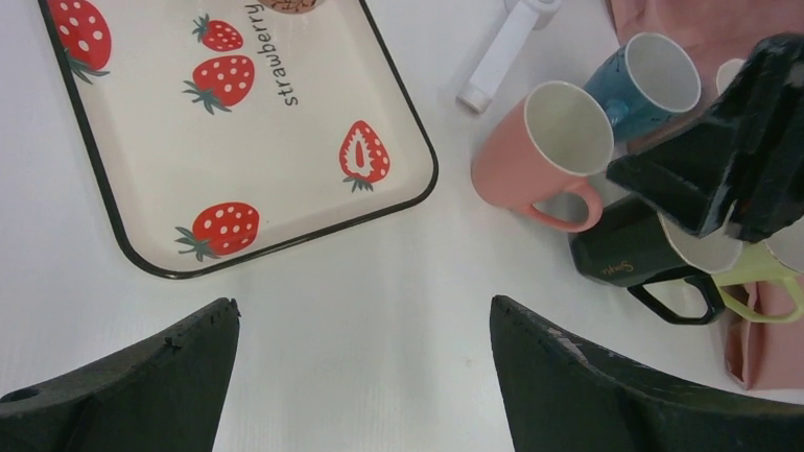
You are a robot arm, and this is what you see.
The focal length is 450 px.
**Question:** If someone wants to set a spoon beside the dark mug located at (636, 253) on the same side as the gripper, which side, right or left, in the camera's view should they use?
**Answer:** Left

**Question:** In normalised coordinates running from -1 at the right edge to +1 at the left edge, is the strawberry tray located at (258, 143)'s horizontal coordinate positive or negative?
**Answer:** Positive

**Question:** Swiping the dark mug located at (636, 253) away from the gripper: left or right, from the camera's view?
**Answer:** Right

